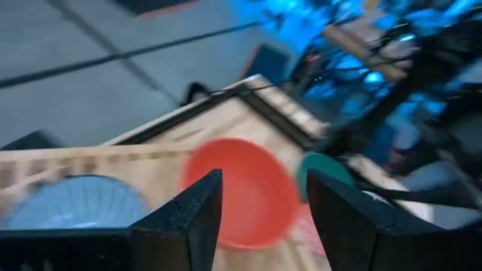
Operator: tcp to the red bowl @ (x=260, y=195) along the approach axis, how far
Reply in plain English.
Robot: About 8.3 inches, forward only.
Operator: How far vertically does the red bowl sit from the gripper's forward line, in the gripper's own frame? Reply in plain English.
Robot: Target offset 5.7 inches down.
